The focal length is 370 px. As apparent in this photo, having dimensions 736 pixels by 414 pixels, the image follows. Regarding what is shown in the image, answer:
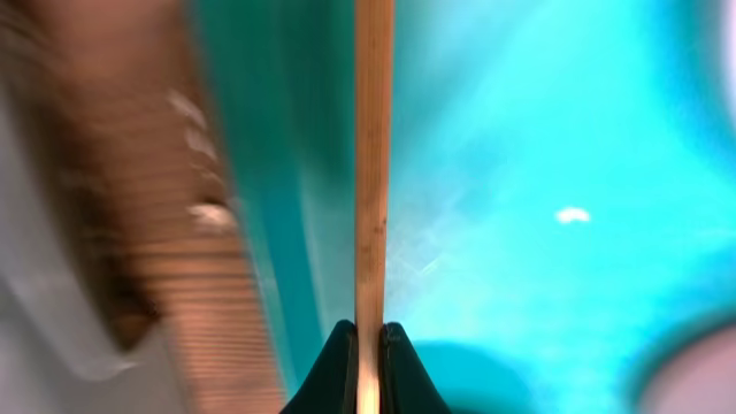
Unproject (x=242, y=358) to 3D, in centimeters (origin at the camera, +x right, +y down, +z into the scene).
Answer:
(-5.4, 6.3, 15.7)

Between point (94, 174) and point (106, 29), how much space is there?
0.148ft

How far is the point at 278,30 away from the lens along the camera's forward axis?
9.7 centimetres

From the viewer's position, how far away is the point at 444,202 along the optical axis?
0.12 metres

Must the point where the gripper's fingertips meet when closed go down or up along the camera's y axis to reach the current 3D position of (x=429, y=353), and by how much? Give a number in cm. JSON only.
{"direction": "down", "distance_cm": 2.6}

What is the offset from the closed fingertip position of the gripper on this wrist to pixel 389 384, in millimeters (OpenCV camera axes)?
(5, -1, -26)

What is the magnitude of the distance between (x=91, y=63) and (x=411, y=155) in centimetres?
9.3

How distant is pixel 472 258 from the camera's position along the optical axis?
13.0 cm

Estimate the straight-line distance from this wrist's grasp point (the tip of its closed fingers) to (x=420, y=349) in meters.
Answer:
0.06

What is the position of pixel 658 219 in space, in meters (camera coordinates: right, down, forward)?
(0.097, 0.004, 0.124)

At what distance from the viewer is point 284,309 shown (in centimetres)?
14.2

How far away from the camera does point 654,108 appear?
4.16 inches

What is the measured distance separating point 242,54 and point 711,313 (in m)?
0.19

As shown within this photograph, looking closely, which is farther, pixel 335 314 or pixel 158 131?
pixel 335 314

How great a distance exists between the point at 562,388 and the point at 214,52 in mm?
188

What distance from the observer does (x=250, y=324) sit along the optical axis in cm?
14.7

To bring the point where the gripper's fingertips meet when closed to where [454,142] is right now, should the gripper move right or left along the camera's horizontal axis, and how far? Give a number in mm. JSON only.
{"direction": "right", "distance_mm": 26}

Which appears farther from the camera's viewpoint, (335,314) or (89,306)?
(335,314)

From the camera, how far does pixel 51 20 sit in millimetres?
97

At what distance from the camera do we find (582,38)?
0.10 meters

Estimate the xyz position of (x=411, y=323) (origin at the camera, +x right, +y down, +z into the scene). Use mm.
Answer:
(16, 45, 144)

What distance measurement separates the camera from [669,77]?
0.10m

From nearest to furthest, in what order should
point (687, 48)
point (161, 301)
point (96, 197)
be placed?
point (687, 48) → point (96, 197) → point (161, 301)

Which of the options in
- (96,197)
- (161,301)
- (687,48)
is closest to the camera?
(687,48)

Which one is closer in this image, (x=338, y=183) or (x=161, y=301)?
(x=338, y=183)

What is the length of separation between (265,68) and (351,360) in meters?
0.08

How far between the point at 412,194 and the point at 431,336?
0.208 ft
